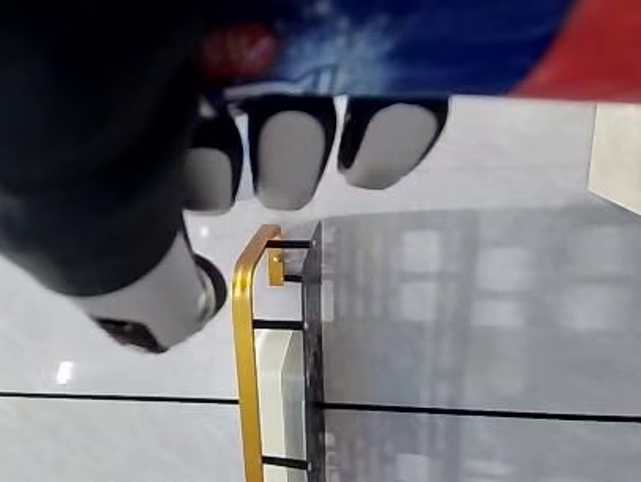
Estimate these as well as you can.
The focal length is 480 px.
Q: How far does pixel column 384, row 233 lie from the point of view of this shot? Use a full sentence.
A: Measured from the camera, pixel column 384, row 233 is 387 mm away.
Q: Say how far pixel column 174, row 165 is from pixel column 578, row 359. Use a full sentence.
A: As the crow flies, pixel column 174, row 165 to pixel column 578, row 359 is 419 mm.
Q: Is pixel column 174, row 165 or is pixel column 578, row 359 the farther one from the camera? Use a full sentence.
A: Comparing pixel column 174, row 165 with pixel column 578, row 359, the object at greater depth is pixel column 578, row 359.
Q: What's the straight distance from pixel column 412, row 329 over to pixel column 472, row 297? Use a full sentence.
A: Pixel column 472, row 297 lies at a distance from pixel column 412, row 329 of about 54 mm.
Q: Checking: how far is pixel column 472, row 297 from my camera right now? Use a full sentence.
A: Seen from the camera, pixel column 472, row 297 lies at a depth of 401 mm.
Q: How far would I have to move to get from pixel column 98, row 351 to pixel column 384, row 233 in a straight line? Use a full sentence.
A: The real-world distance between pixel column 98, row 351 and pixel column 384, row 233 is approximately 303 mm.
